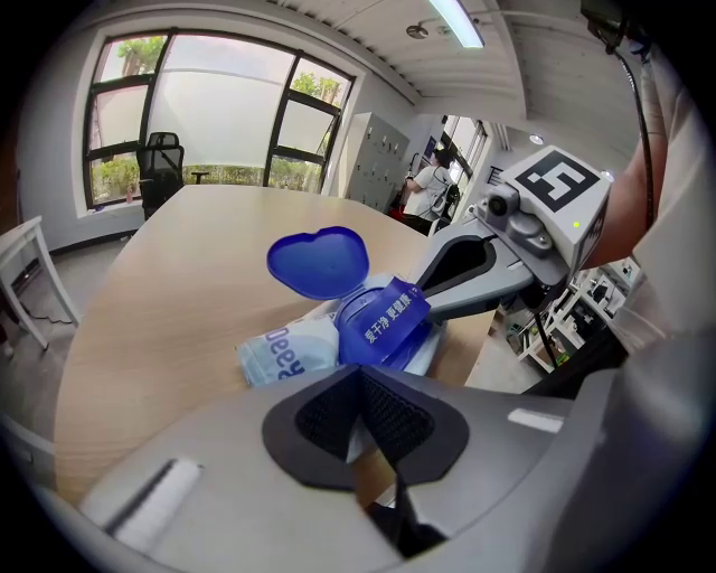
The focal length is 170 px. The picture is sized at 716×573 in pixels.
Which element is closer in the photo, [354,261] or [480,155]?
[354,261]

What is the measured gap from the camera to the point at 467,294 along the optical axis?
0.393 ft

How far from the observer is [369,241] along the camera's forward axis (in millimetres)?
476

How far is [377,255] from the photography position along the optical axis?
1.320 feet

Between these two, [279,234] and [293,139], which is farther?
[293,139]

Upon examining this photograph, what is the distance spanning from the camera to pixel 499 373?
1.282m

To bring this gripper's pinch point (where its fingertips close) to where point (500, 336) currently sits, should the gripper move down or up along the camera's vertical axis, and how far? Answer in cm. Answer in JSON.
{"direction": "down", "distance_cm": 68.8}

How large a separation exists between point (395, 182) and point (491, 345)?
10.116ft

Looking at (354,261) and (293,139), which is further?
(293,139)

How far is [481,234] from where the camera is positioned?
13.5 centimetres

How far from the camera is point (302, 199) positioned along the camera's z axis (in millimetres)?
690

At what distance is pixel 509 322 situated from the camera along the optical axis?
202.6 cm

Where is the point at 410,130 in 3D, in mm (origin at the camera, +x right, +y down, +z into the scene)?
(1099, -3093, 2654)

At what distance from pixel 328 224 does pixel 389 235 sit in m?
0.238

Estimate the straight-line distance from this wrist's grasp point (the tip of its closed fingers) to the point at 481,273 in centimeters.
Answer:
11.4

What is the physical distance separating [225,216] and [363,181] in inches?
98.23

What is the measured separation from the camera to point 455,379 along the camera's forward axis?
17.3cm

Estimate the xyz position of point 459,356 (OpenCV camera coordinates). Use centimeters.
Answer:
(14.6, 10.6, 20.5)

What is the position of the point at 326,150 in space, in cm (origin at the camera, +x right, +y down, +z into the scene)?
(-51.0, -223.8, 241.8)

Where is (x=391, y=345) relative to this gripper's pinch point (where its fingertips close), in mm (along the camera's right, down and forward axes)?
(19, -4, 15)

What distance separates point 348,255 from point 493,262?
0.133 m

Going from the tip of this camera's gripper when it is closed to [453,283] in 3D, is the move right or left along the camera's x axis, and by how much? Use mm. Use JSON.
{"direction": "right", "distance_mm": 74}

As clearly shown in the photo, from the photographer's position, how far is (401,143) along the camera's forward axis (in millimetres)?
2265

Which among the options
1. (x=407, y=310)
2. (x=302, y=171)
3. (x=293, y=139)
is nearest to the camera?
(x=407, y=310)

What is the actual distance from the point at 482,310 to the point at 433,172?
248.0 cm

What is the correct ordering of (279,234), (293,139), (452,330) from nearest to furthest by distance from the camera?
(452,330)
(279,234)
(293,139)

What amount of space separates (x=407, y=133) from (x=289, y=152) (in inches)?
93.45
